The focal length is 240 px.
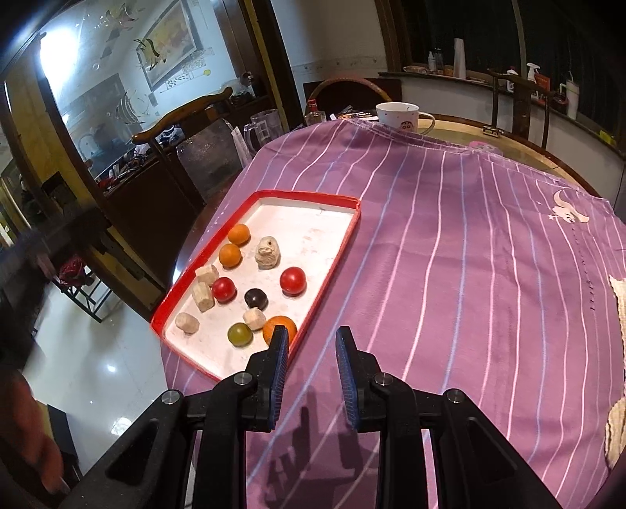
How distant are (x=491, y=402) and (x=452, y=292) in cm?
13.5

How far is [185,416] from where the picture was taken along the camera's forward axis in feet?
0.202

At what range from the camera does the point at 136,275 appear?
3.524 ft

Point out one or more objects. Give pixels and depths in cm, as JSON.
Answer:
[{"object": "tablecloth", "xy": [450, 251], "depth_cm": 27.8}, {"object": "tray", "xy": [210, 256], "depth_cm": 35.9}]

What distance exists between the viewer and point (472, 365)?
0.611 ft

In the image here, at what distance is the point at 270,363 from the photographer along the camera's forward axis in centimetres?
9.1

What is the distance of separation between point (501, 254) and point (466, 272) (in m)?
0.072

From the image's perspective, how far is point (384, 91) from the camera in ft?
4.137

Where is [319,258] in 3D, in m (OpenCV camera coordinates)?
(0.014, -0.016, 0.320)

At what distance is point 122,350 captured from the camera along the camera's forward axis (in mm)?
1228

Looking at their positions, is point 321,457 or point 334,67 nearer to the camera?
point 321,457

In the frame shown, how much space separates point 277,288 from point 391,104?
20.48 inches

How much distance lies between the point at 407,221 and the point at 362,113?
0.611 meters

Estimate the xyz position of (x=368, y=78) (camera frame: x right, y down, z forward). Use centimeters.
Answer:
(41.8, -135.4, 126.1)

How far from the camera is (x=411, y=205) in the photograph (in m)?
0.346

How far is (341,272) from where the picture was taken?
0.973ft

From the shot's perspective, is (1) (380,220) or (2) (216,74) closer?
(1) (380,220)

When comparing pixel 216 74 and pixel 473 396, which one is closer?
pixel 473 396
